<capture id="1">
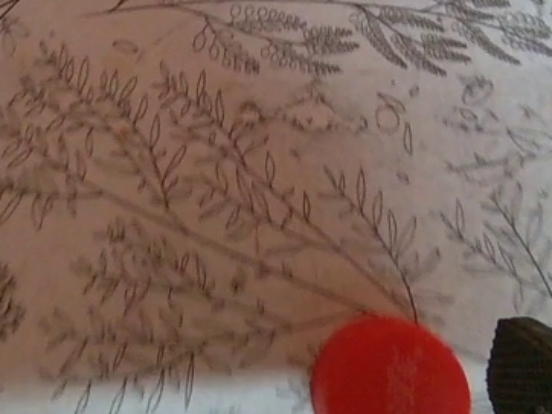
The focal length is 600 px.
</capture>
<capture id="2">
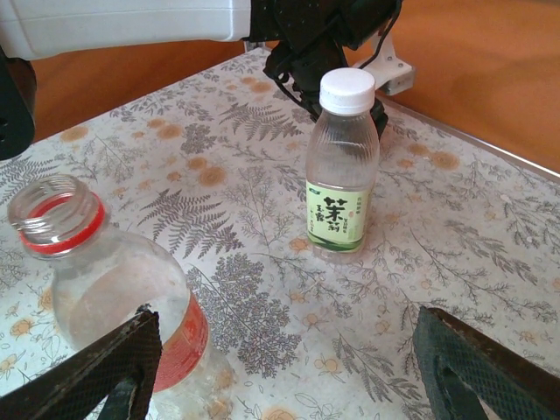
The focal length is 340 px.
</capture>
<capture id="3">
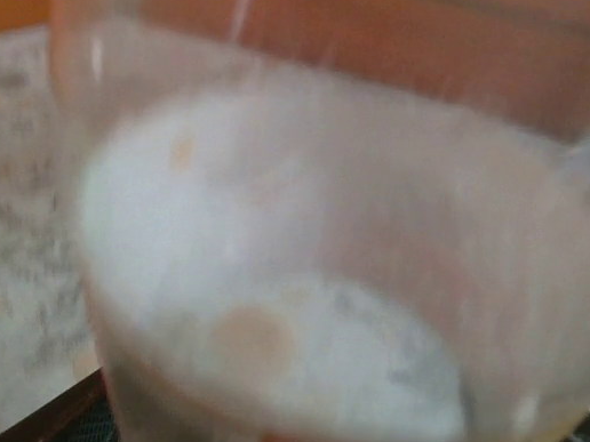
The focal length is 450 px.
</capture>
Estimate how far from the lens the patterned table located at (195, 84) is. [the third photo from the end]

~13.5 cm

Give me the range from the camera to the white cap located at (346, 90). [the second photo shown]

~23.7 cm

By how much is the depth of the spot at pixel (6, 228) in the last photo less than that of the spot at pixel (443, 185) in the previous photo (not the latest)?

17.8 cm

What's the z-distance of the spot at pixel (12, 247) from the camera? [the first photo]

~12.4 cm

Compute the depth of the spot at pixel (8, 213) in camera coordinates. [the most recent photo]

~27.9 cm

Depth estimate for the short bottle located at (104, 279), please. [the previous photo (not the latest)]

~14.1 cm

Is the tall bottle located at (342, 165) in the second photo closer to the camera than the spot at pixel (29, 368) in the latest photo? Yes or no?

no

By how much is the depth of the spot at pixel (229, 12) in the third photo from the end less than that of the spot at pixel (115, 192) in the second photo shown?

34.3 cm

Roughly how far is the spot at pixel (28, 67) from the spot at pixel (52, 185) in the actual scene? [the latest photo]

~23.4 cm

